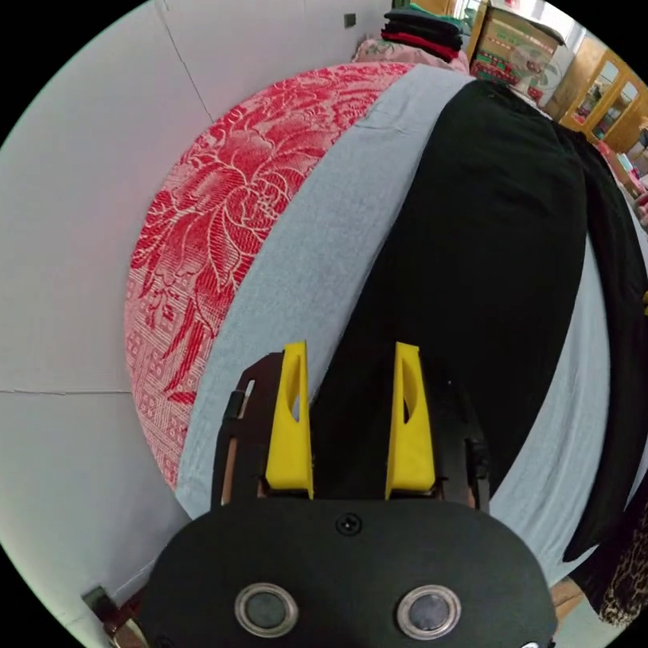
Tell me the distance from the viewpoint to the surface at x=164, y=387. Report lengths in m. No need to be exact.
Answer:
about 0.21m
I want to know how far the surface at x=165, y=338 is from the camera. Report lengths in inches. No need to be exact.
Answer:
about 9in
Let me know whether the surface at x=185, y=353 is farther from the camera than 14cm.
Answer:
yep
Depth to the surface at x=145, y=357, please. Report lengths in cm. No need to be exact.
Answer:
about 22cm
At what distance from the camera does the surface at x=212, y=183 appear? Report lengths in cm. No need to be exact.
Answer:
about 25cm
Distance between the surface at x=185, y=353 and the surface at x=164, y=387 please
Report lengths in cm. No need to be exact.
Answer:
about 5cm
